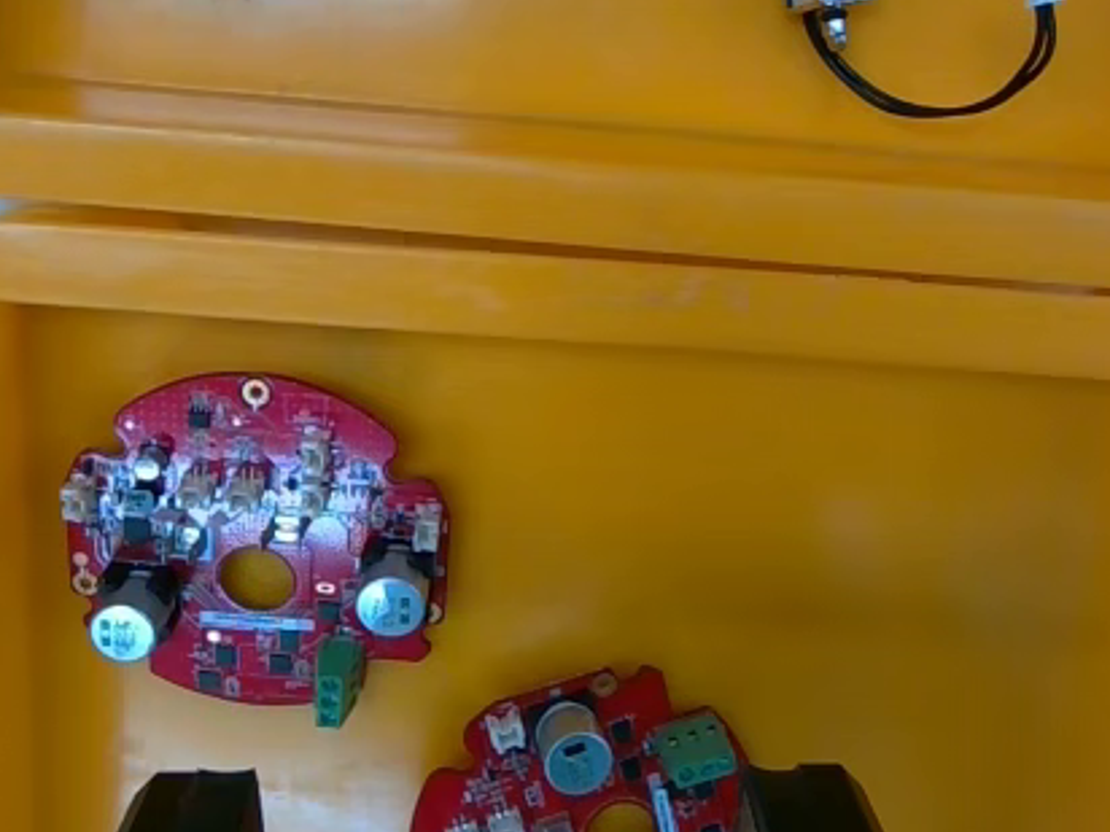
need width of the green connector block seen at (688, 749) about 0.018 metres
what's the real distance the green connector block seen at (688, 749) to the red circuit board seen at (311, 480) about 0.114 metres
